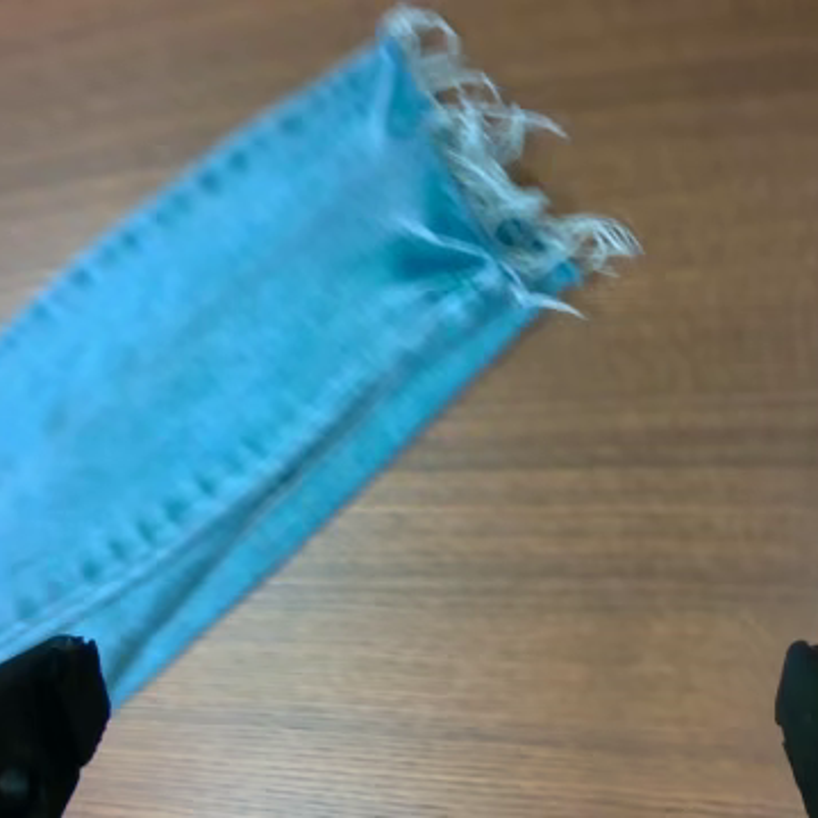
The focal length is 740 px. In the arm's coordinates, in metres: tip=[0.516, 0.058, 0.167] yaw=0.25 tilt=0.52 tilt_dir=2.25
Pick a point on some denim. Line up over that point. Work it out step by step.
Denim: at (192, 398)
Where the gripper would land: (556, 525)
Error right in the picture ≈ -0.148 m
Error up in the picture ≈ 0.046 m
Picture right, in the arm's axes = (cos(yaw), sin(yaw)) = (cos(0.25), sin(0.25)) = (0.969, 0.247)
Picture up, in the arm's axes = (-sin(yaw), cos(yaw)) = (-0.247, 0.969)
Move = error right × picture right + error up × picture up = -0.148 × (0.969, 0.247) + 0.046 × (-0.247, 0.969) = (-0.155, 0.008) m
Goal = tip + move = (0.516, 0.058) + (-0.155, 0.008) = (0.361, 0.066) m
Length of the move = √((-0.155)² + 0.008²) = 0.155 m
Lined up before moving (within 0.02 m)? 0.155 ≥ 0.02, so no
